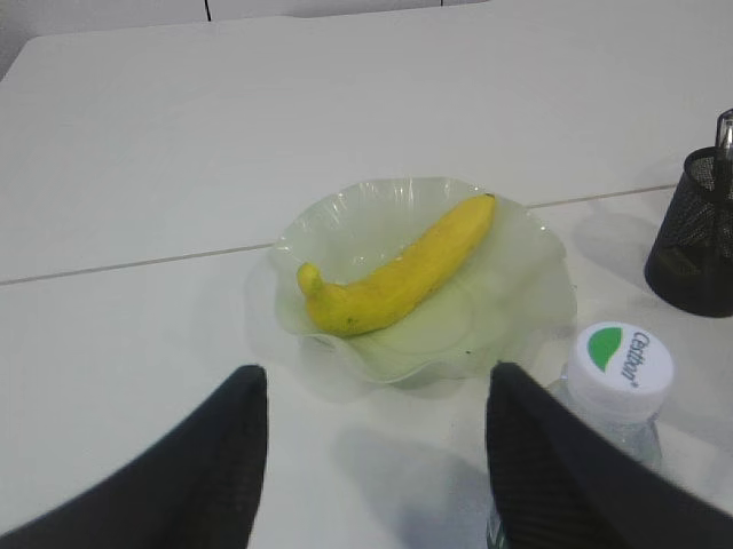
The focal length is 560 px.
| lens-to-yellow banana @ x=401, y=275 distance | 16.6 inches |
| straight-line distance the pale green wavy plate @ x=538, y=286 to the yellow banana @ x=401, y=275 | 3.9 inches |
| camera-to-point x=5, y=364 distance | 16.2 inches |
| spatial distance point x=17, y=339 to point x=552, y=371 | 15.6 inches |
